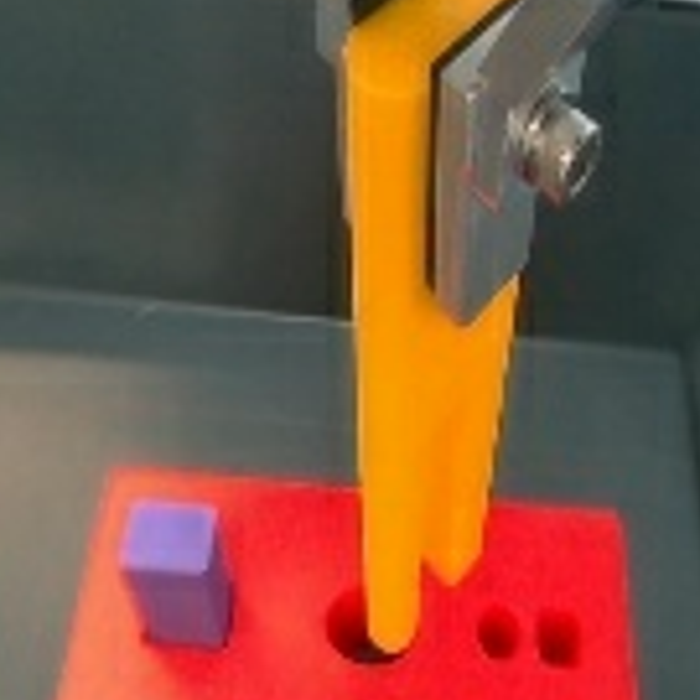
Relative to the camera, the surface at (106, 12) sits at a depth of 39.7 cm.
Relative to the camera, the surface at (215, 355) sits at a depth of 45.8 cm.
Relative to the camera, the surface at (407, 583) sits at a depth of 21.6 cm.
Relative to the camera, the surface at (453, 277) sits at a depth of 14.4 cm.
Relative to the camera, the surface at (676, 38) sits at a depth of 37.3 cm.
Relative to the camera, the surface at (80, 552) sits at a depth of 40.3 cm.
